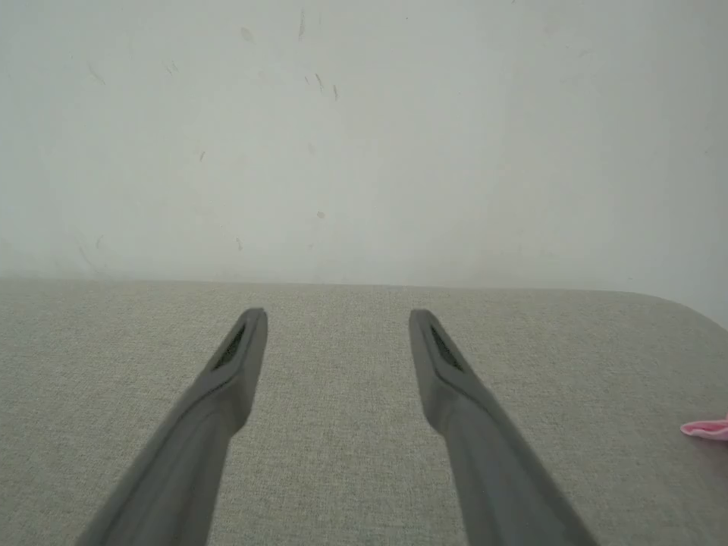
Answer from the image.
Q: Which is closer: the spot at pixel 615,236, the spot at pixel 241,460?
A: The spot at pixel 241,460
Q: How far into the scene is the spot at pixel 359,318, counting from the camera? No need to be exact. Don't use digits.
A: Thirty-five centimetres
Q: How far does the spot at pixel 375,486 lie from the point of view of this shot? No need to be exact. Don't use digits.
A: Twenty-one centimetres
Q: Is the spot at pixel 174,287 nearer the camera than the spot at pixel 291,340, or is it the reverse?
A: The spot at pixel 291,340
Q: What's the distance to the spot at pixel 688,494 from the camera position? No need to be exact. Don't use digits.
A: Twenty-one centimetres
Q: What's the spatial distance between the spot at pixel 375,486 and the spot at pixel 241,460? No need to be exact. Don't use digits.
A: Eight centimetres
